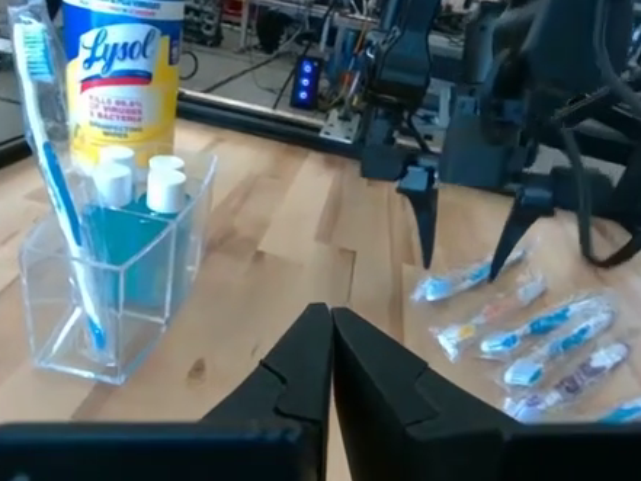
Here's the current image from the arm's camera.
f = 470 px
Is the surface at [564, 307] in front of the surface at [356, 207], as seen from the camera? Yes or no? yes
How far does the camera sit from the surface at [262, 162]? about 24.2 in
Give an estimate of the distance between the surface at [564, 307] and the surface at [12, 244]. about 18.1 in
